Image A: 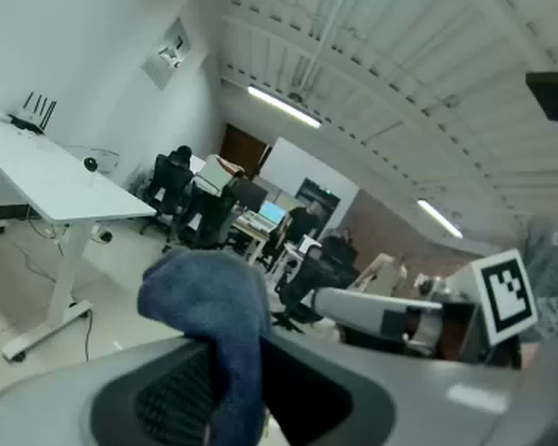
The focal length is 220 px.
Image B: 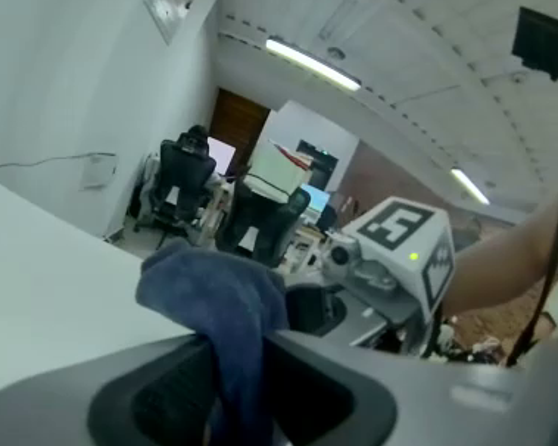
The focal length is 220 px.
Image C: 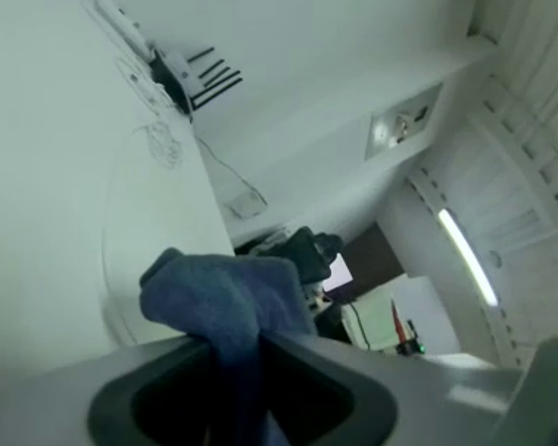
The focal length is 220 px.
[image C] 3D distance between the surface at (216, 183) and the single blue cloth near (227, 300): 107.4 cm
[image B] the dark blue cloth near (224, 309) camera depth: 9.6 cm
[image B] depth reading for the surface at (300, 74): 300.9 cm
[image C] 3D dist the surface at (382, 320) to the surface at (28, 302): 136.7 cm
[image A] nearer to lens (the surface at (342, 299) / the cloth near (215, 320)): the cloth near (215, 320)
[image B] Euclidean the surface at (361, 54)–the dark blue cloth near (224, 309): 316.9 cm
